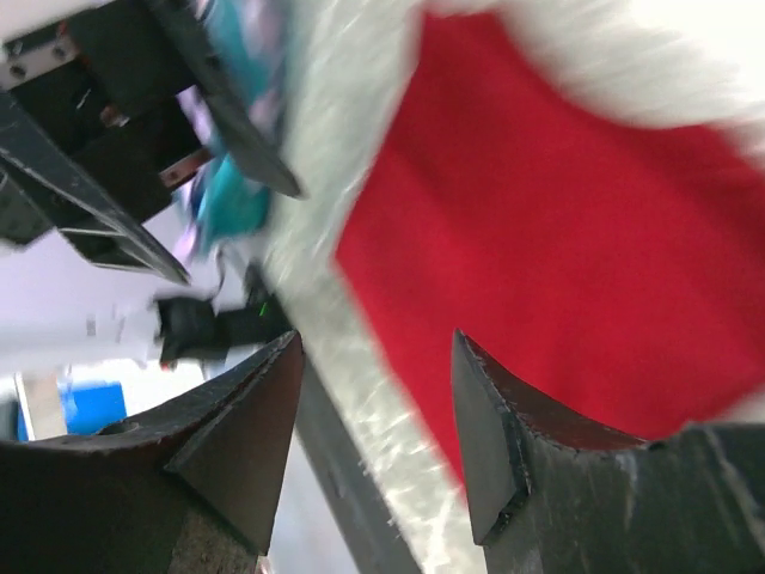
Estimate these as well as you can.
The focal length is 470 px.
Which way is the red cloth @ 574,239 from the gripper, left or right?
Right.
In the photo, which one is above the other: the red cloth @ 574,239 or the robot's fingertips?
The red cloth @ 574,239.
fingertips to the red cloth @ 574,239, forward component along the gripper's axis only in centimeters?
7.6 cm.
